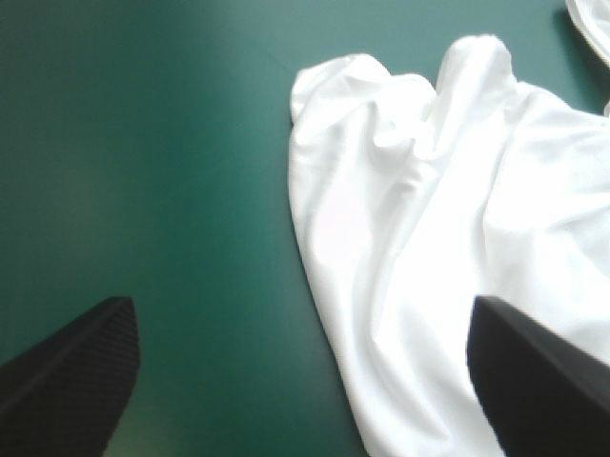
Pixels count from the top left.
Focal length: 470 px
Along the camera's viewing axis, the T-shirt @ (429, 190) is 13.4 in out.
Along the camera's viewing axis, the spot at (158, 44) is 16.2 in out.
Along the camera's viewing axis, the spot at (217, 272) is 12.7 in out.
